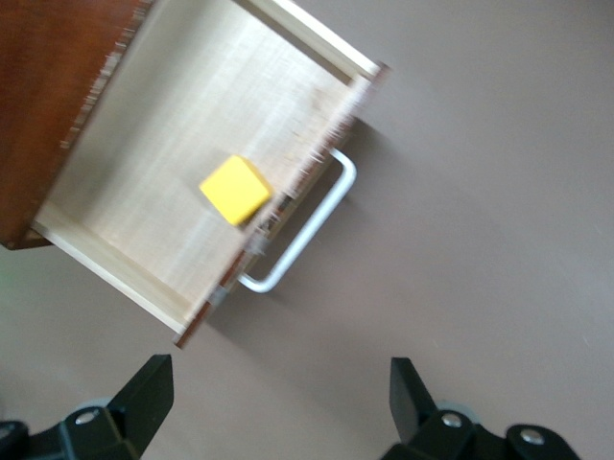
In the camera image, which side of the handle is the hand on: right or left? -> Right
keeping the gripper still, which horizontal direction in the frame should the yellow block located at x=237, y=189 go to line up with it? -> Right
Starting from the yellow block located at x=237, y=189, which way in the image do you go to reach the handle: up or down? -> Down
